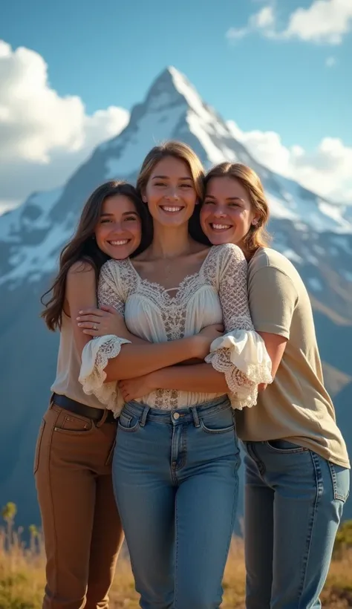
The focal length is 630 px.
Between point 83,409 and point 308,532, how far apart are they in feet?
4.56

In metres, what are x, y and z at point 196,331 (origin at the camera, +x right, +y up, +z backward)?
(0.11, -0.14, -3.27)

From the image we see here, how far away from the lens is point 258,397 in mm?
3291

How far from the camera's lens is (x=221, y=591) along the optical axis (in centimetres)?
286

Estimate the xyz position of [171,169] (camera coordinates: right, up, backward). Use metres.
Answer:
(-0.02, 0.75, -3.51)

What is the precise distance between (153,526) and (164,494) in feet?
0.51

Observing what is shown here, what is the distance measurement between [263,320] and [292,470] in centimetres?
77

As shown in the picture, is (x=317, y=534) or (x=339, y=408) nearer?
(x=317, y=534)

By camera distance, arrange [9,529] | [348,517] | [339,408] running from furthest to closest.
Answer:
1. [339,408]
2. [348,517]
3. [9,529]

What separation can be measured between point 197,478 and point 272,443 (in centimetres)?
47

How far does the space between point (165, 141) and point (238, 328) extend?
1.28 meters

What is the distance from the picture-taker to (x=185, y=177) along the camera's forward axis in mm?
3500

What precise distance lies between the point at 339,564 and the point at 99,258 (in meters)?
3.99

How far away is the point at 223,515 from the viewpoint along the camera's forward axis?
294 cm

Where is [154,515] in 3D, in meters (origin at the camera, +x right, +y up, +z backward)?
(-0.11, -1.01, -3.04)

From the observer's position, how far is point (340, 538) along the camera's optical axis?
7.09m

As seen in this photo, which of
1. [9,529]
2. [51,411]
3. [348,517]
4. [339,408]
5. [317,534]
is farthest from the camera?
[339,408]

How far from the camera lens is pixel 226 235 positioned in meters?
3.53

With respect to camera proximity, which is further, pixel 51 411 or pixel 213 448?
pixel 51 411

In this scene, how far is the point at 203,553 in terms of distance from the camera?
2836mm

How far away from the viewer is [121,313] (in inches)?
135

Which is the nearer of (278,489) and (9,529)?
(278,489)

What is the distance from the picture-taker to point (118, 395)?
345 cm
